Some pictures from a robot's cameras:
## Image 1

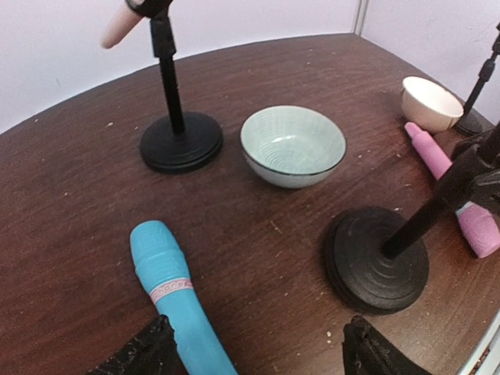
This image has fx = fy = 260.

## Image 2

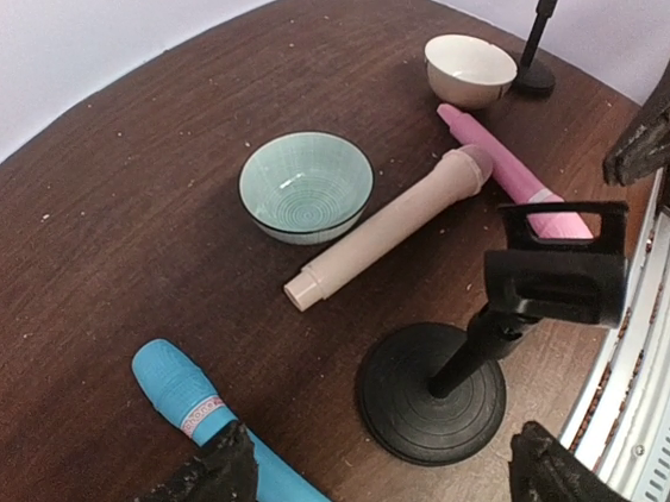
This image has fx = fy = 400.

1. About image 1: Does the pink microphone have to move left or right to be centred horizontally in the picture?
Left
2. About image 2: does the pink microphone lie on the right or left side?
Right
